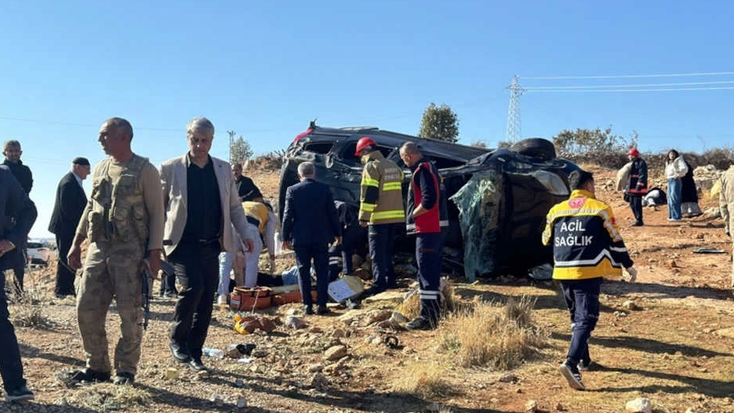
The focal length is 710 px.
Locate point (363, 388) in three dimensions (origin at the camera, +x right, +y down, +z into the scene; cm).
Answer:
(-2, 131, 513)

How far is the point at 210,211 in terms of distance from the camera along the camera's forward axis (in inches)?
197

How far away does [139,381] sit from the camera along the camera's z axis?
490 cm

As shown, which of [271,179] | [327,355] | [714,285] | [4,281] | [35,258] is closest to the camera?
[4,281]

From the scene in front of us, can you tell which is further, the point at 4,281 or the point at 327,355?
the point at 327,355

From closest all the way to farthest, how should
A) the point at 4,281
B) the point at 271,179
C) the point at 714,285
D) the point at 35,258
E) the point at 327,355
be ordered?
the point at 4,281, the point at 327,355, the point at 714,285, the point at 35,258, the point at 271,179

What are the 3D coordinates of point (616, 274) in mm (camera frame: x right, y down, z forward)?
(1823, 498, 5088)

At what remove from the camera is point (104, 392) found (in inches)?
178

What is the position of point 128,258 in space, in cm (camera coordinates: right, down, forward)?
(-151, 33, 453)

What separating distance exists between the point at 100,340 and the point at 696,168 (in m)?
20.4

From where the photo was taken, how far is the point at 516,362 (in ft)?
18.6

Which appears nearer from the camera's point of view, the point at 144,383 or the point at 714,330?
the point at 144,383

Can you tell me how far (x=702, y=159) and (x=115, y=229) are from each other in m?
22.3

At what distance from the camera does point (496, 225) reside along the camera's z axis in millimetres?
8413

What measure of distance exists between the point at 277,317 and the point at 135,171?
3.61 metres

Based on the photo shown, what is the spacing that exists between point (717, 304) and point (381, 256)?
12.7 feet

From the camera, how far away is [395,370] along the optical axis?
5557mm

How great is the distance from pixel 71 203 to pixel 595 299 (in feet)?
19.2

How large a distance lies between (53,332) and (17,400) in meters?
2.49

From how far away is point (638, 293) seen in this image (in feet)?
28.6

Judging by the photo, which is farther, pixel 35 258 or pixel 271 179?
pixel 271 179

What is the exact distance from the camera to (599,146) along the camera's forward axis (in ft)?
84.5

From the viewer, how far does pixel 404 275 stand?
9714 mm
